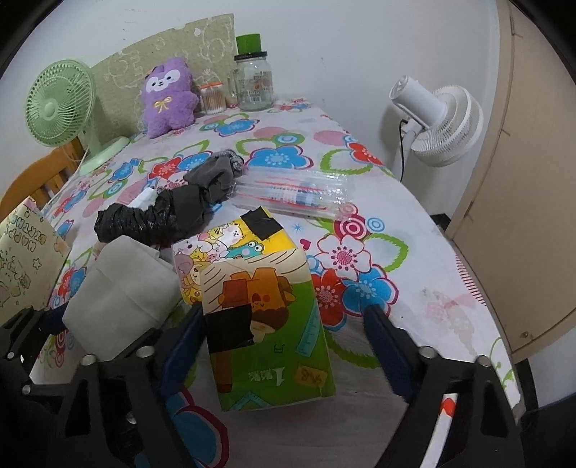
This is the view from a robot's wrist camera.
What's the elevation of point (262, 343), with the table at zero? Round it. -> about 0.03 m
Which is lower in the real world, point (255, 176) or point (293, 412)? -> point (293, 412)
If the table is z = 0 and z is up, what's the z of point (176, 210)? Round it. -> about 0.03 m
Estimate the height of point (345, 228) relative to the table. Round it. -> about 0.00 m
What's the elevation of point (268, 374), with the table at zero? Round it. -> about 0.03 m
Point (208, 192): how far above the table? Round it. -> about 0.02 m
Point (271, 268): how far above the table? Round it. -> about 0.04 m
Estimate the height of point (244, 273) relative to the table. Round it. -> about 0.04 m
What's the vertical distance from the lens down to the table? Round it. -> about 0.13 m
